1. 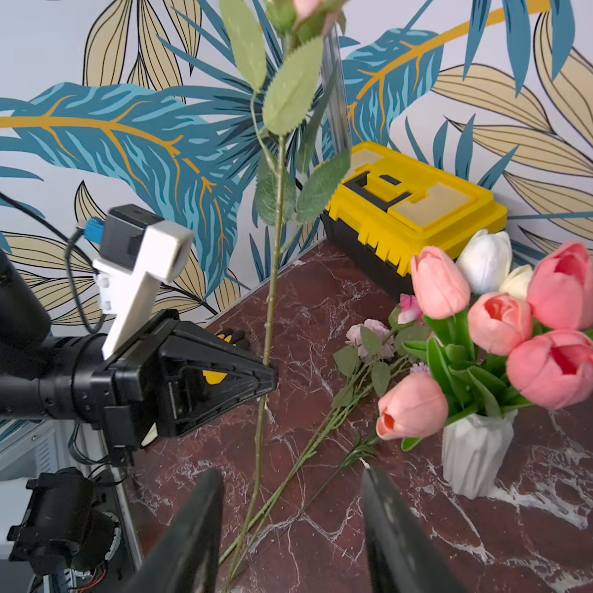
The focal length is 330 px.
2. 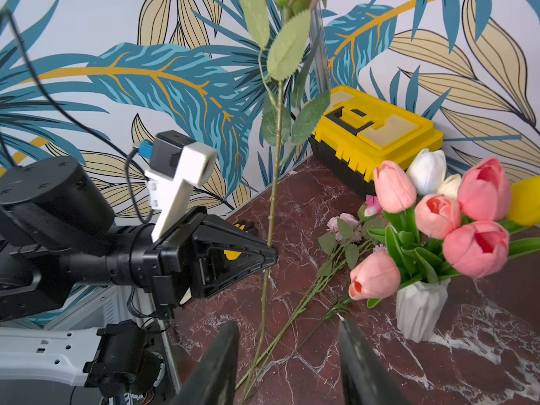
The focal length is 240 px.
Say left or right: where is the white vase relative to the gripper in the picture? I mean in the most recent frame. right
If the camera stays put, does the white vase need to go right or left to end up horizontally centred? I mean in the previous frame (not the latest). left
